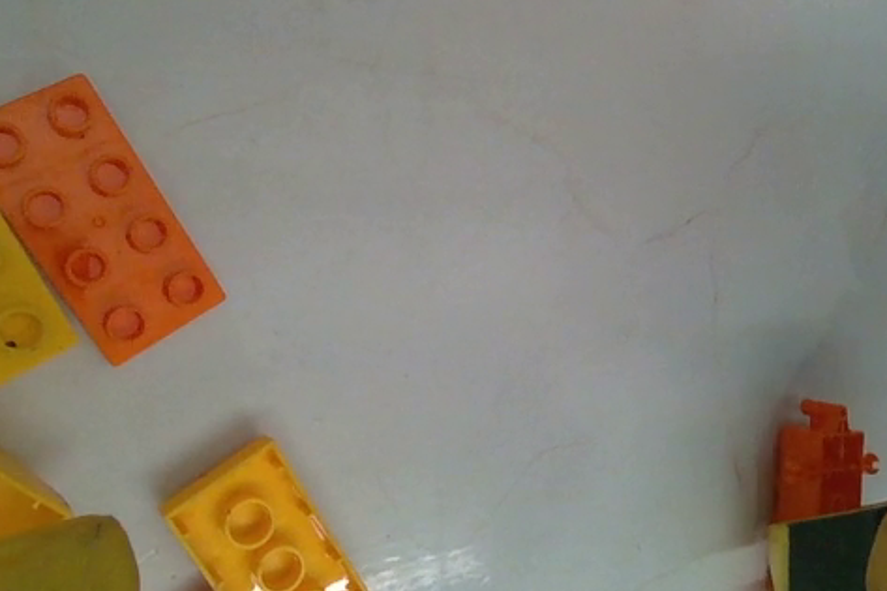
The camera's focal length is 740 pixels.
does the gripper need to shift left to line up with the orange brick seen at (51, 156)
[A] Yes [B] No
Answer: A
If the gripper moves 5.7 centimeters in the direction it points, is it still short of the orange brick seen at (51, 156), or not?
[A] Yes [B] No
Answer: A
